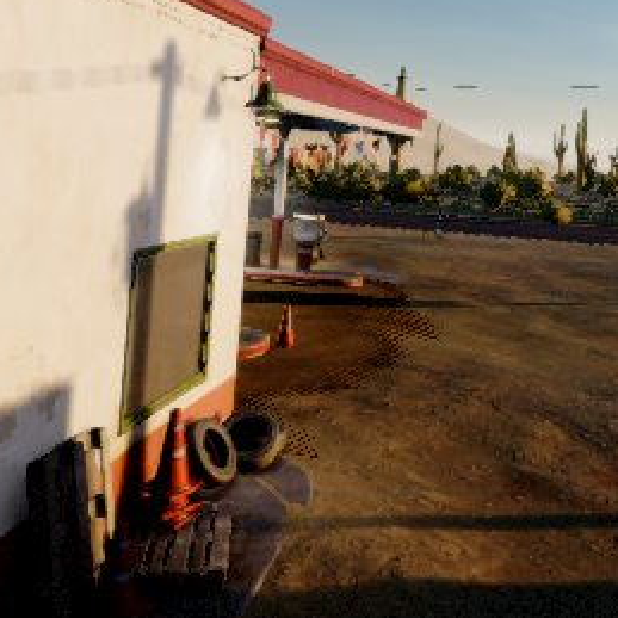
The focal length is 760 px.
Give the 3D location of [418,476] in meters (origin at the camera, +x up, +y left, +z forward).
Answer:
(-1.75, -1.27, 8.96)

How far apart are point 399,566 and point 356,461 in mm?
2305

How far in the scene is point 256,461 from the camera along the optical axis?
29.1 feet

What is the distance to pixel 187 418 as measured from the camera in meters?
8.52

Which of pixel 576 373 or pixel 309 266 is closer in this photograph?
pixel 576 373

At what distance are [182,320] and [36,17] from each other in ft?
12.2

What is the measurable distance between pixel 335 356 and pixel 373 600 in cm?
708

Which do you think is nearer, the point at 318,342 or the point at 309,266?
the point at 318,342

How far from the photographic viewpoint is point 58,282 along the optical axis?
232 inches

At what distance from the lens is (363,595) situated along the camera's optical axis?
6.72 m

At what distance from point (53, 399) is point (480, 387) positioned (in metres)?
7.47

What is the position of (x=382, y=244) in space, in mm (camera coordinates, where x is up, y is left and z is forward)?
(2345, -2646, 26477)

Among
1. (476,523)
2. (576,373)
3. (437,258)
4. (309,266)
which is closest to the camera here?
(476,523)

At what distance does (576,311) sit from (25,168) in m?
15.1

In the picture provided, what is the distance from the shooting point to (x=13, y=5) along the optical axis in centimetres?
482

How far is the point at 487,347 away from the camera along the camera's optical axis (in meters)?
14.6

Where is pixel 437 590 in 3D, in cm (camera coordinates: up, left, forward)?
(-218, -109, 674)

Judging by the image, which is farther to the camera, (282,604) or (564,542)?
(564,542)

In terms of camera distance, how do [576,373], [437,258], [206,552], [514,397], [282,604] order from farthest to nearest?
[437,258] > [576,373] > [514,397] > [206,552] > [282,604]

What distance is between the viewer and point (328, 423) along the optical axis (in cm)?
1038

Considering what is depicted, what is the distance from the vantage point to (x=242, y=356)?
13.1m

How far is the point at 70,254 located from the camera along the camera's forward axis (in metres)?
5.96

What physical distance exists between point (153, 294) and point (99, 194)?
4.93 feet
